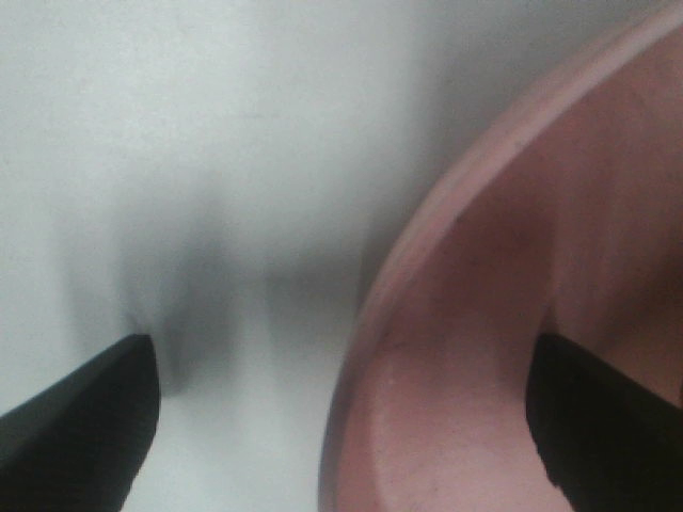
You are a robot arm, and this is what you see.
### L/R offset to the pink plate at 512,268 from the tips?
Right by 3.6cm

